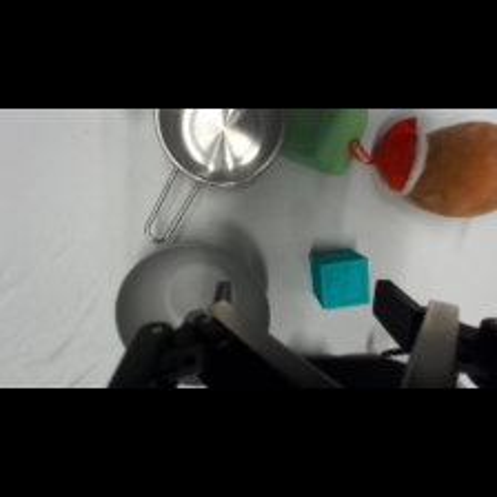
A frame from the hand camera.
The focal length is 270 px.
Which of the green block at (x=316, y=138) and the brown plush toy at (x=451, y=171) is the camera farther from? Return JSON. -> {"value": "green block"}
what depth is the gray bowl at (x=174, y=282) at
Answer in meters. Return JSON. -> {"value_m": 0.353}
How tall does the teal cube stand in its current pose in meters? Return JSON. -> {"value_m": 0.044}
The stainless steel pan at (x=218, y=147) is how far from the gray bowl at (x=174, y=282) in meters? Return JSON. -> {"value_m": 0.180}
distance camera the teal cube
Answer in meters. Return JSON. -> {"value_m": 0.315}
